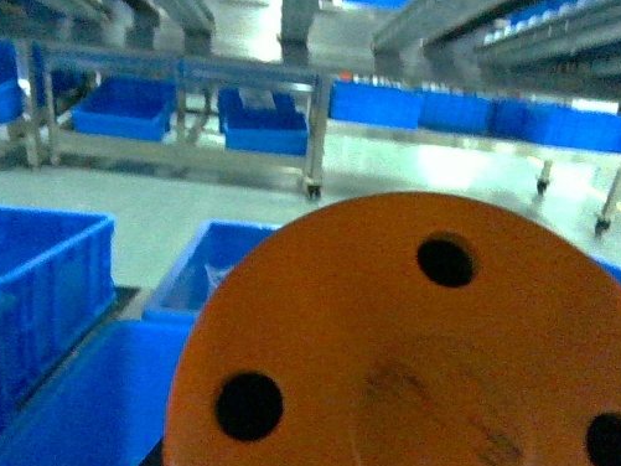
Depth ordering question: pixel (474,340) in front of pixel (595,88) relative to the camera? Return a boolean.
true

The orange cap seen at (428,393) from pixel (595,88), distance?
about 0.928 meters

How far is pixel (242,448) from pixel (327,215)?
about 0.041 meters

